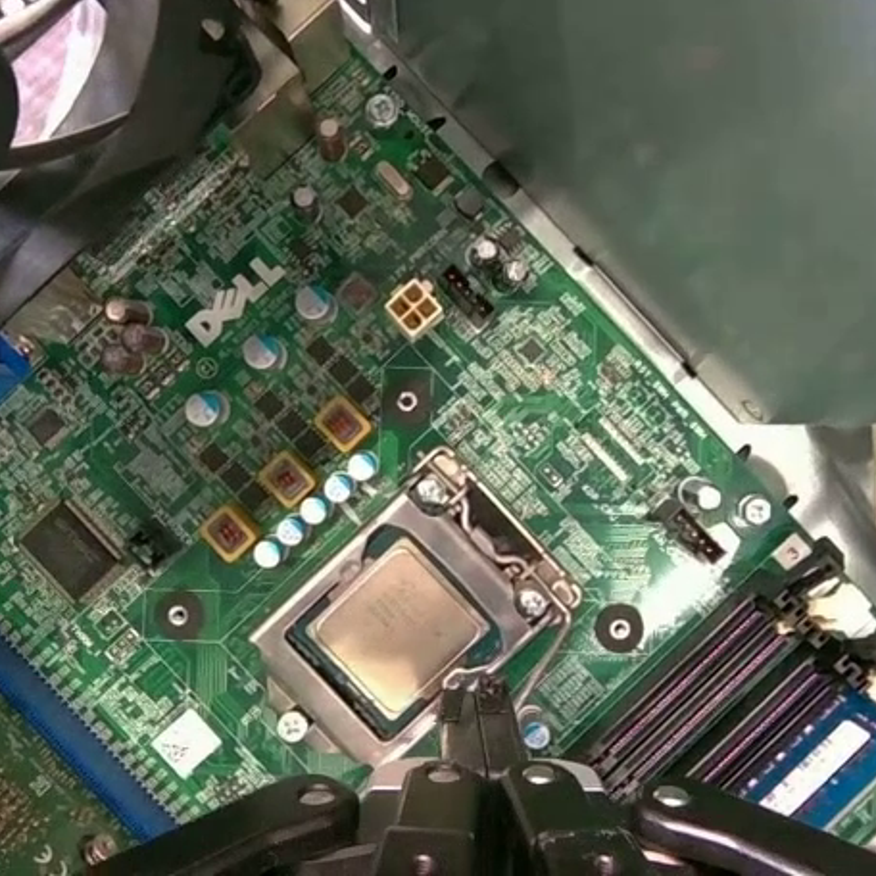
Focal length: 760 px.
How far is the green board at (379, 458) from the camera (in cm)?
18.4
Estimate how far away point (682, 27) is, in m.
0.098
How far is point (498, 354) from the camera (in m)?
0.185
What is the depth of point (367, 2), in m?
0.179
